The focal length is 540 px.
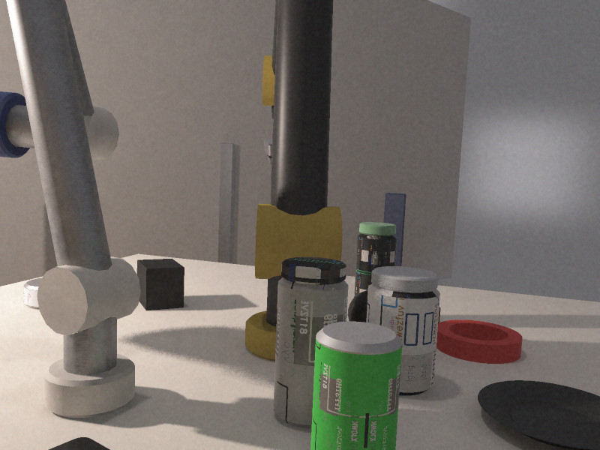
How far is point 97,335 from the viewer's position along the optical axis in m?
0.50

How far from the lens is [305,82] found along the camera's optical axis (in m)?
0.67

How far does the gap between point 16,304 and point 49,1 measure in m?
0.53

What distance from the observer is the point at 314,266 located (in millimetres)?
473

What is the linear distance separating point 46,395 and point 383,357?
34.3 cm

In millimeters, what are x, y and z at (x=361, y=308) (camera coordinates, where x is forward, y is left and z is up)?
(726, -83, -113)

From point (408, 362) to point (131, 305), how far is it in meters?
0.28

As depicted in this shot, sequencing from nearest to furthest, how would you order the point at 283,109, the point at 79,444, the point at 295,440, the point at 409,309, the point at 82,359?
the point at 79,444 < the point at 295,440 < the point at 82,359 < the point at 409,309 < the point at 283,109

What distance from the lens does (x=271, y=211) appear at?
65.6cm

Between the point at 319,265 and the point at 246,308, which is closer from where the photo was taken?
the point at 319,265

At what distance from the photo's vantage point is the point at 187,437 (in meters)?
0.46

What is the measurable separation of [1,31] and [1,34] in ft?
0.04

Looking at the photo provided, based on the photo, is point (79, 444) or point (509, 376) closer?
point (79, 444)

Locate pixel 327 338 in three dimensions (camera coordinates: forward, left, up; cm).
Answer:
(32.0, -1.6, -6.8)

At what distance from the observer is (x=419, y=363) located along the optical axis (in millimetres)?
557

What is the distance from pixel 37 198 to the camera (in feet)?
8.79

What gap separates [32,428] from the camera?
0.46 meters
